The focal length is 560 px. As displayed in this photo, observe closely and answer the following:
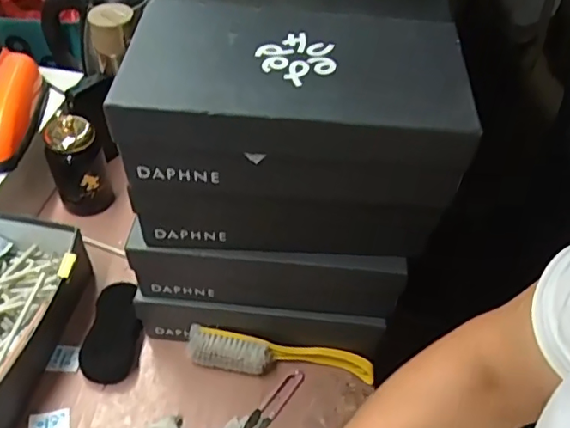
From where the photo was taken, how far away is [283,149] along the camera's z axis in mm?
458

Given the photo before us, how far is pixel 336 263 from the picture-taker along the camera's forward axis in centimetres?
58.4

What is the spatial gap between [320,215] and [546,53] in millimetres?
566

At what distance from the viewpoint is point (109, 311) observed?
27.51 inches

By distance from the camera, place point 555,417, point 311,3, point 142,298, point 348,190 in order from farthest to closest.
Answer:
point 142,298
point 311,3
point 348,190
point 555,417

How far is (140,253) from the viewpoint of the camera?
1.947ft

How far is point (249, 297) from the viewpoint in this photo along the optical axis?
25.30 inches

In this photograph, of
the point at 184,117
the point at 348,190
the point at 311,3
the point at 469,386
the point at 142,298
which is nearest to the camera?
the point at 469,386

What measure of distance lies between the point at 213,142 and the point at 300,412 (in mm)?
373

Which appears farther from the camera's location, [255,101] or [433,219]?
[433,219]

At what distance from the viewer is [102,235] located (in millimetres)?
845

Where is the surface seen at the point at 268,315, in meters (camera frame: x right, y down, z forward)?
(-0.020, 0.121, 0.663)

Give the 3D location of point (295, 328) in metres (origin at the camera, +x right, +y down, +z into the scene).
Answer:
(0.013, 0.141, 0.683)

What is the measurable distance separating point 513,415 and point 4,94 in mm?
722

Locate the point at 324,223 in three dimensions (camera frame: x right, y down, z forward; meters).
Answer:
(0.038, 0.010, 0.539)

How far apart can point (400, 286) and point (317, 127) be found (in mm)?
238

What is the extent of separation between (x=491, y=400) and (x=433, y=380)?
0.157 ft

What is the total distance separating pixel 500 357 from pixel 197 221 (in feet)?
0.984

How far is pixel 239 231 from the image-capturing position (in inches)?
21.93

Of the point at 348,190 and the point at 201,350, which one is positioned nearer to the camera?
the point at 348,190

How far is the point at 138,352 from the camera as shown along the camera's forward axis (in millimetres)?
711

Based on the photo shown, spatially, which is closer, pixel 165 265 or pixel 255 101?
pixel 255 101

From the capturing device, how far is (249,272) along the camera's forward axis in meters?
0.604
